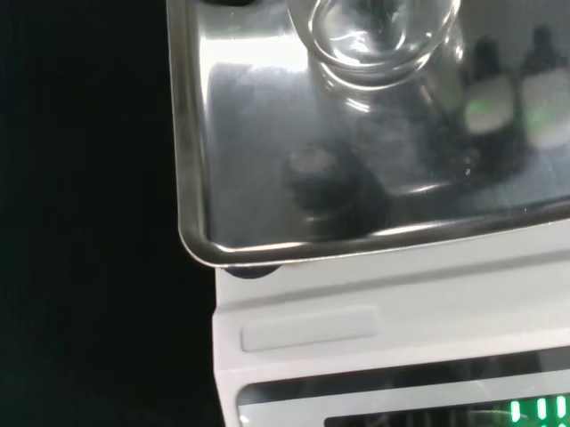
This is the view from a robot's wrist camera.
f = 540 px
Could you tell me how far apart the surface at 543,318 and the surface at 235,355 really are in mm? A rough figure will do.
Close to 86mm.
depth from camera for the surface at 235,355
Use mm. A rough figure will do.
It's roughly 162mm from the lens.
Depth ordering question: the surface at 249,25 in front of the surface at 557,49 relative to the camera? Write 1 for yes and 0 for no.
0
